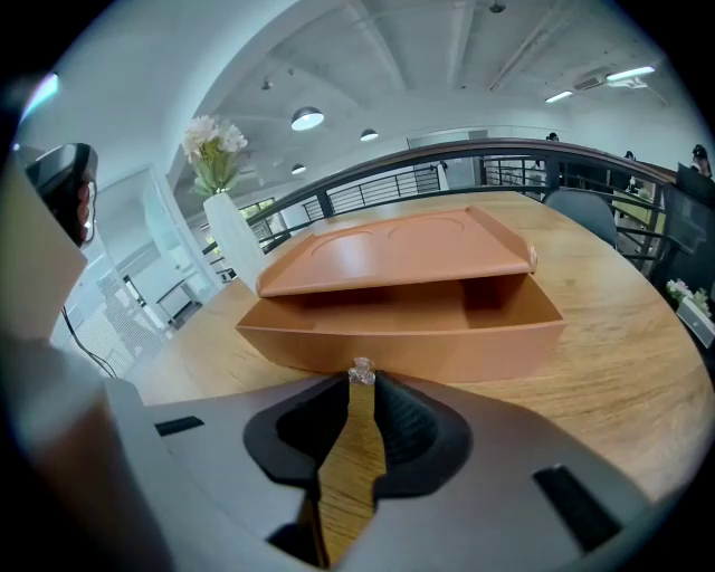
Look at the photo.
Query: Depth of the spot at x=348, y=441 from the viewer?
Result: 9.3 centimeters
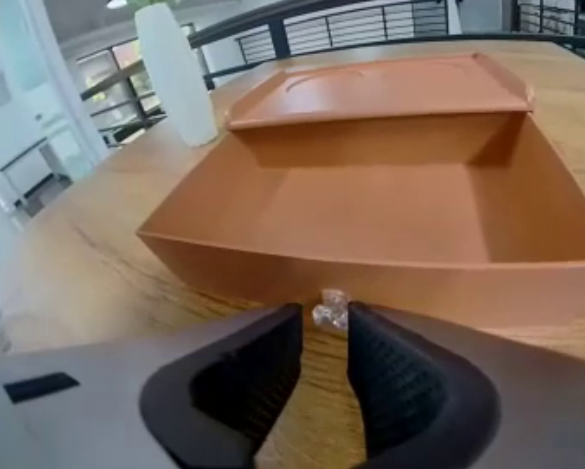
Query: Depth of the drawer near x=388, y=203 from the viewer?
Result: 19.2 centimeters
